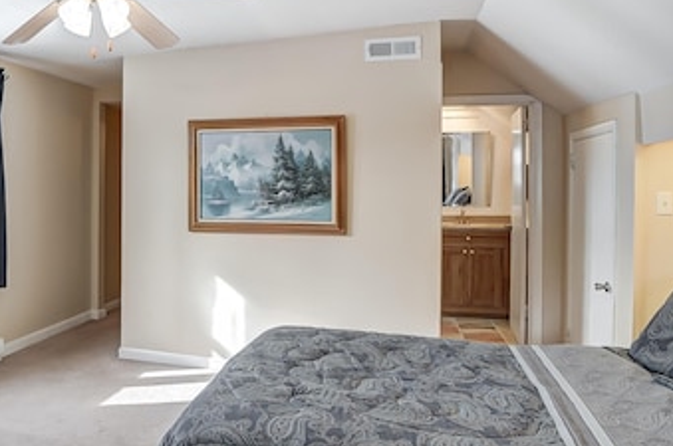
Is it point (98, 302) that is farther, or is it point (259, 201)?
point (98, 302)

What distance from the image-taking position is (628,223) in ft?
11.6

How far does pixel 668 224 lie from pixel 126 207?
3.62 m

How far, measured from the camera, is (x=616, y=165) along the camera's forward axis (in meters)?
3.74

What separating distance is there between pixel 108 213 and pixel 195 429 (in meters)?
4.54

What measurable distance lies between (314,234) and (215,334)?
3.66ft

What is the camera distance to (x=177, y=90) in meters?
4.12

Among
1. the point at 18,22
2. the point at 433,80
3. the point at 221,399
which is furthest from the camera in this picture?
the point at 433,80

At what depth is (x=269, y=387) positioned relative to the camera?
1.95 m

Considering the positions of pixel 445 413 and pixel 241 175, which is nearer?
pixel 445 413

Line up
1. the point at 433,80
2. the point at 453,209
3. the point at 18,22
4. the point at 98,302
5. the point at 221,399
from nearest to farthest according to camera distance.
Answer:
the point at 221,399, the point at 18,22, the point at 433,80, the point at 98,302, the point at 453,209

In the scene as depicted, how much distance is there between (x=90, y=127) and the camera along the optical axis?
528 cm

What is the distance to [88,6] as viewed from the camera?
6.85 feet

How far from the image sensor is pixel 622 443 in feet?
5.61

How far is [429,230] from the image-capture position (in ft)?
12.9

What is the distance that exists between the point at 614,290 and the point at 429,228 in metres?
1.12

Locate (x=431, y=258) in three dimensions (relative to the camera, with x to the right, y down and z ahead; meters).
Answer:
(0.60, 0.23, 3.94)

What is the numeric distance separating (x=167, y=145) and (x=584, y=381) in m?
3.20

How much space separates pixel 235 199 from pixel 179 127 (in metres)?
0.74

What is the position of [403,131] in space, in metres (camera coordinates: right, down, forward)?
(0.43, -0.65, 3.93)

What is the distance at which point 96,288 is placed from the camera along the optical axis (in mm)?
5468

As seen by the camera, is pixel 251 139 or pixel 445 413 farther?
pixel 251 139

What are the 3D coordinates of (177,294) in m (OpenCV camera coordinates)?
(-1.29, 0.57, 4.23)
